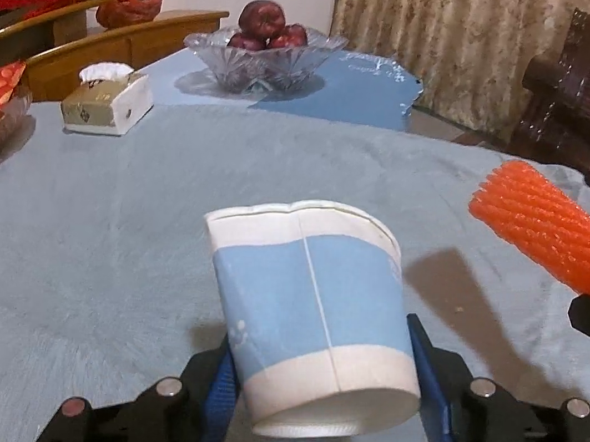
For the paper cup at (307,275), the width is 5.3 centimeters.
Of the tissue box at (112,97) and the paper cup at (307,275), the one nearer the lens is the paper cup.
